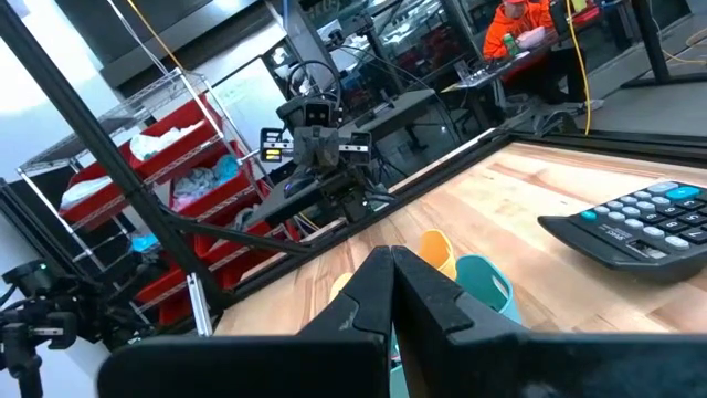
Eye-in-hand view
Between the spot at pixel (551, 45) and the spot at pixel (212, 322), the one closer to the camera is the spot at pixel (212, 322).
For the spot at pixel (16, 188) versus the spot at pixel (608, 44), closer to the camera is the spot at pixel (16, 188).
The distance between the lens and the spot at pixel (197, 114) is 232 cm.
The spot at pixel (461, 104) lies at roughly 304 cm from the camera.
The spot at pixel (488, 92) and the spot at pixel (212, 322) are 282 cm apart.
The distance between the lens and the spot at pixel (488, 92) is 293 cm.
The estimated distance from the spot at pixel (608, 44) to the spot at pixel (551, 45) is 165 cm.
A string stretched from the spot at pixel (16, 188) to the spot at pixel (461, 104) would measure 319 cm.
